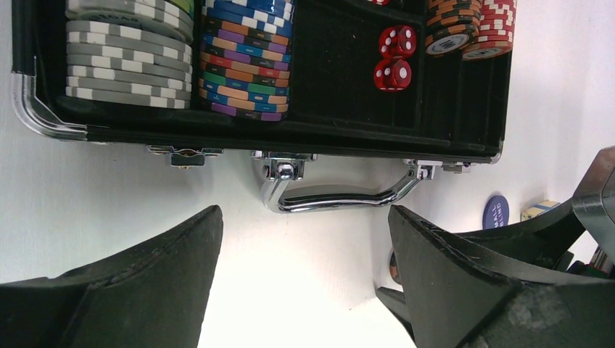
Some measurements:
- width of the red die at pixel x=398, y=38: 2 cm
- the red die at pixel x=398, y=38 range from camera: 20 cm
